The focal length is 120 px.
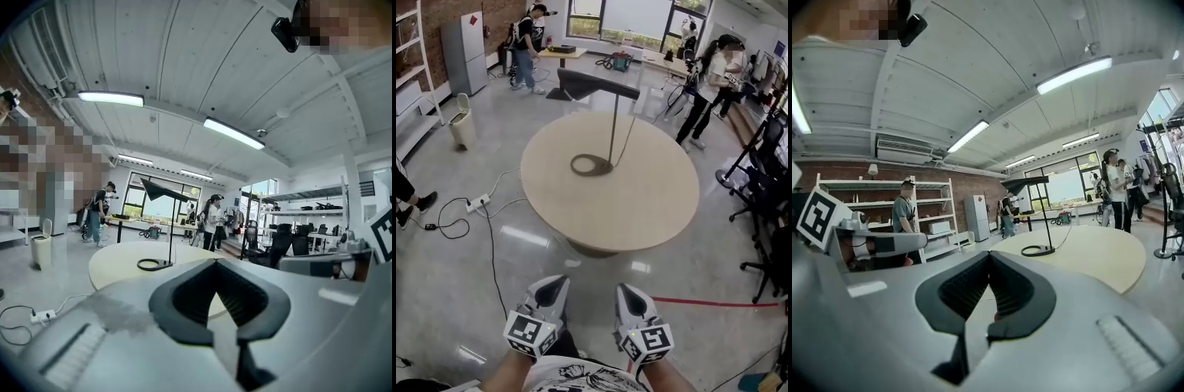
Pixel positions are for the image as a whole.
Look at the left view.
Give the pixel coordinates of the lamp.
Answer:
(164, 189)

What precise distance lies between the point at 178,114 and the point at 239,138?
40.40 inches

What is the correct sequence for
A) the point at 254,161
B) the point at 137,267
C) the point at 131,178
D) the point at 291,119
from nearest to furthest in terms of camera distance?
1. the point at 137,267
2. the point at 291,119
3. the point at 254,161
4. the point at 131,178

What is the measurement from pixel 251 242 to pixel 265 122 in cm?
214.2

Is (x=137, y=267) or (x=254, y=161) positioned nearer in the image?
(x=137, y=267)

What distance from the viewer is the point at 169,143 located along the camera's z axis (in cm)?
284.7

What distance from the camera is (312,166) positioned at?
175.1 cm

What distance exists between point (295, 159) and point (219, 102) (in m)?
2.244

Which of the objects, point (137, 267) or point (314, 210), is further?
point (314, 210)

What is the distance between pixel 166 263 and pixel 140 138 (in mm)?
3090

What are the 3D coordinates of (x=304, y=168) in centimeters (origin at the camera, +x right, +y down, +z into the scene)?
(242.5, -64.8, 197.0)

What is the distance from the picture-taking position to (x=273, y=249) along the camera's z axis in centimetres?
130.8

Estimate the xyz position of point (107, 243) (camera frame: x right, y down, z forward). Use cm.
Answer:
(-209.5, 108.8, 232.4)

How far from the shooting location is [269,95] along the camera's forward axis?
3.514 feet

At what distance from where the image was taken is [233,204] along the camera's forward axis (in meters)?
5.194

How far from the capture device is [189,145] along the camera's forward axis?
2.760 m

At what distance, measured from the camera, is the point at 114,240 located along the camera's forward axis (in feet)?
8.670

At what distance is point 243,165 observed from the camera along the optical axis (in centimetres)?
315.6
